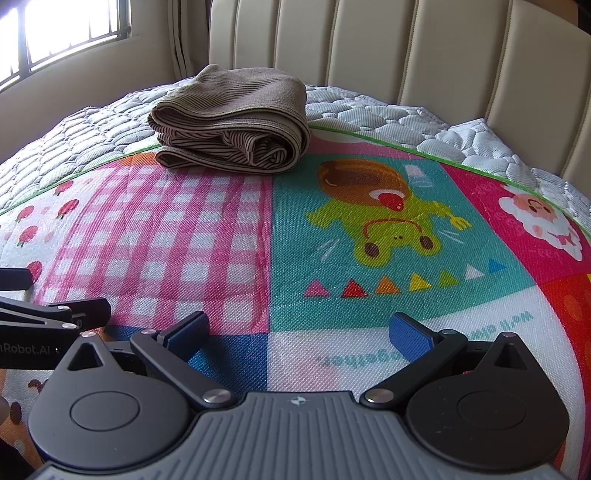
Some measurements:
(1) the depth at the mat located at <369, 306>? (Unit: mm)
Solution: 158 mm
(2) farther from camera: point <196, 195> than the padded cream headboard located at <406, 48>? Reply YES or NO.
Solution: NO
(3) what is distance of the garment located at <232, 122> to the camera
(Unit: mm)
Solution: 221 mm
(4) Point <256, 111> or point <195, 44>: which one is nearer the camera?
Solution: point <256, 111>
